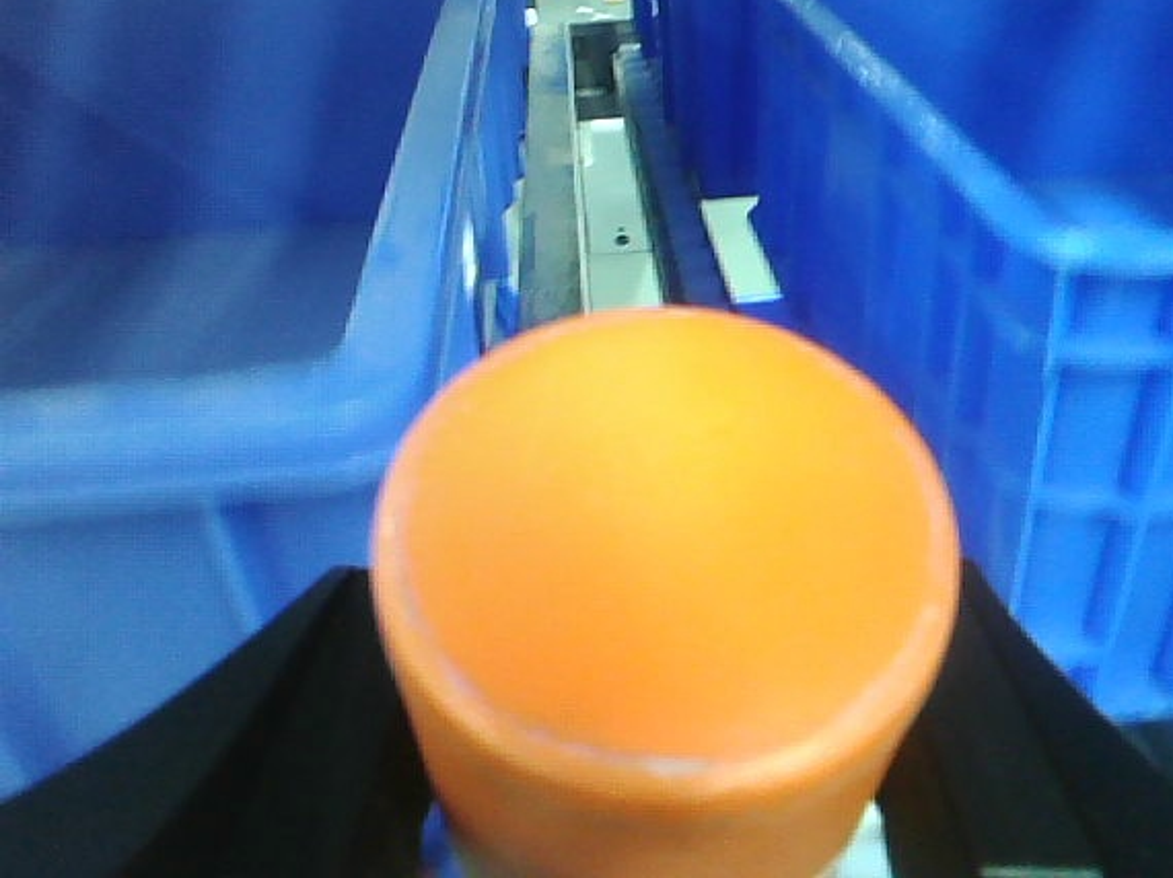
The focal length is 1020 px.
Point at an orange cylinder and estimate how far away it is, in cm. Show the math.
Pixel: (665, 529)
Opposite edges: (373, 592), (957, 592)
Apparent size = 957 − 373 = 584 px
Real size ≈ 4.6 cm
Depth = focal length × real size ÷ apparent size = 1020 × 4.6 ÷ 584 = 8.0 cm
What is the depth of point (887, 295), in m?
0.376
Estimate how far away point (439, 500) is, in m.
0.084
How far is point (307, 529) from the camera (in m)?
0.217
